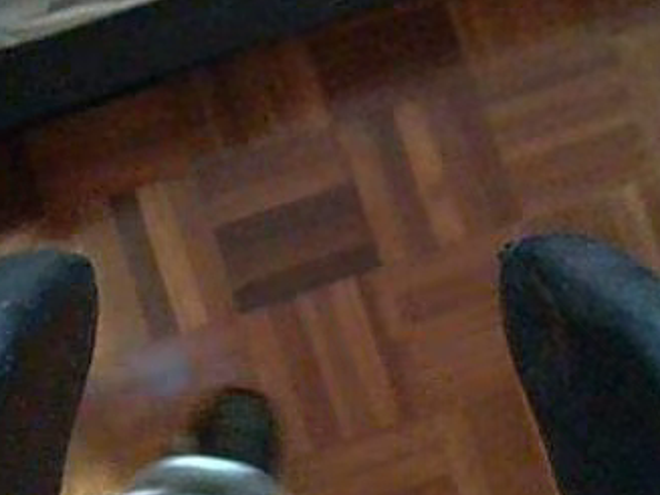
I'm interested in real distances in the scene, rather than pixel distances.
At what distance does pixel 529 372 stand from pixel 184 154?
614mm

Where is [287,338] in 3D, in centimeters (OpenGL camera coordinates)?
(-3.8, -7.8, -68.9)

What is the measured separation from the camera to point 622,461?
0.08 meters

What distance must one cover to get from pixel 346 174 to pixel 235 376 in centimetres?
19.8

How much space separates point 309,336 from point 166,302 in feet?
0.41

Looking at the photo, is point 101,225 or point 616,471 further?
point 101,225

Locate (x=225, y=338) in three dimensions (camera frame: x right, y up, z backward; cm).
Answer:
(-9.1, -7.8, -68.3)

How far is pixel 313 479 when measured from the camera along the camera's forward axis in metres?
0.69

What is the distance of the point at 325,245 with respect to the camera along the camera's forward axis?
69.7 centimetres

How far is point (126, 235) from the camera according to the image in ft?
2.23

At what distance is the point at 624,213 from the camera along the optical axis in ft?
2.40

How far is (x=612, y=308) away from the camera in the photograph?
8.0 cm

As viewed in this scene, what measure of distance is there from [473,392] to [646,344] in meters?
0.65

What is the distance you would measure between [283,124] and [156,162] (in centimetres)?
11.5

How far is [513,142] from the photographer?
28.36 inches

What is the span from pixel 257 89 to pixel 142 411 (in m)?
0.29

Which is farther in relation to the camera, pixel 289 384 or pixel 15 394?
pixel 289 384

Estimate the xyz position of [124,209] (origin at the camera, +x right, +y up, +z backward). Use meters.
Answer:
(-0.178, 0.032, -0.679)

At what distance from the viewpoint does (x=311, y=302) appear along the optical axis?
0.69 metres

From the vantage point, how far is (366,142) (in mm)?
705
